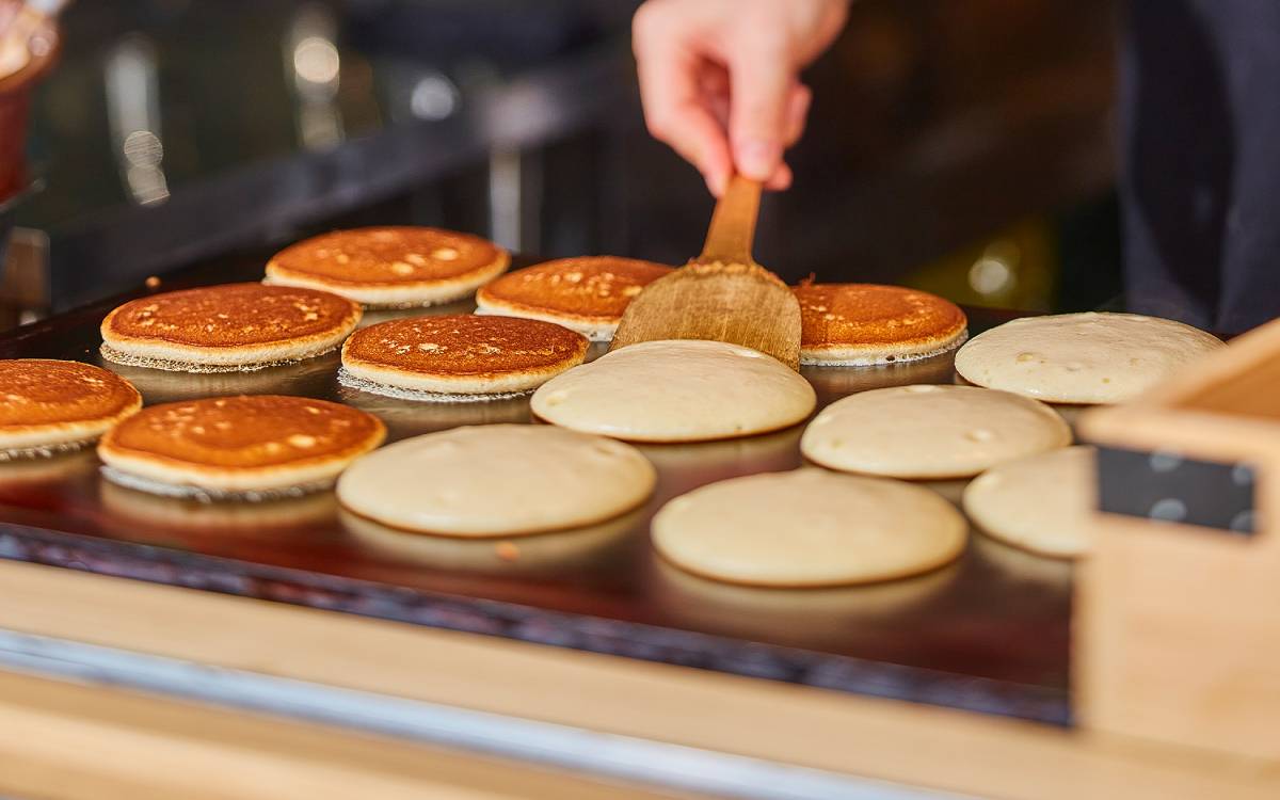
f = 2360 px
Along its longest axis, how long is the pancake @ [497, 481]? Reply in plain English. 10.9 centimetres.
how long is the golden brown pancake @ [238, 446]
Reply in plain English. Around 10.4 centimetres, longest side.
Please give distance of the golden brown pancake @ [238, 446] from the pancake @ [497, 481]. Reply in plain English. Estimated: 10.2 centimetres.
